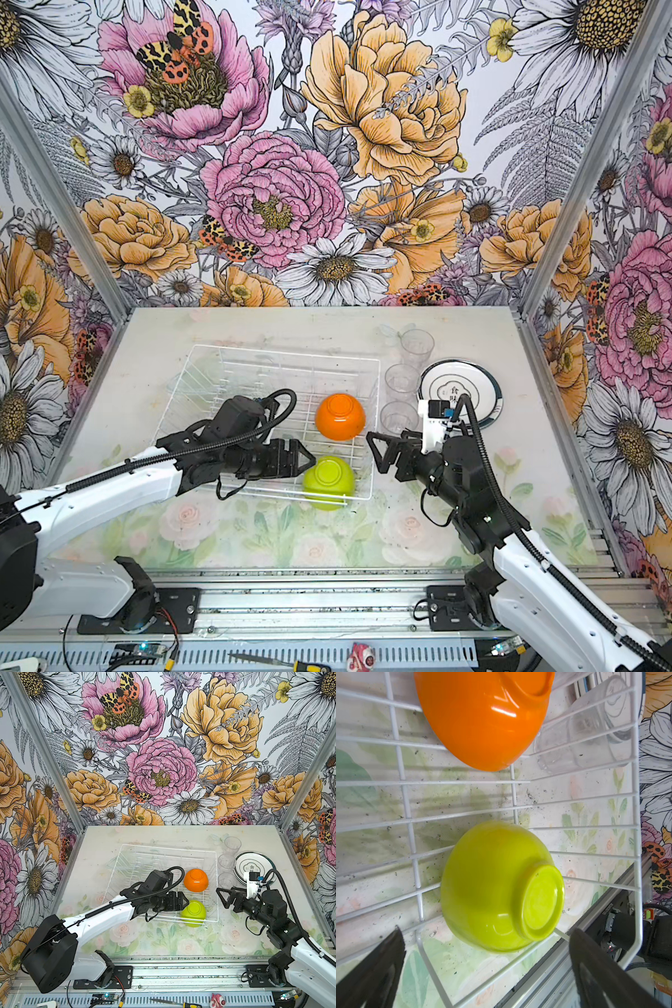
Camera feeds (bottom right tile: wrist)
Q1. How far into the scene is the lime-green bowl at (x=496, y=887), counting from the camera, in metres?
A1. 0.129 metres

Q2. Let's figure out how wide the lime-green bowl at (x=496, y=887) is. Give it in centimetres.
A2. 9.9 centimetres

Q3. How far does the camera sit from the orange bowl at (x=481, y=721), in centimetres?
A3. 12.8 centimetres

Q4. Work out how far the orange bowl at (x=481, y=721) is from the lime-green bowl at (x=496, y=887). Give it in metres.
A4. 0.106 metres

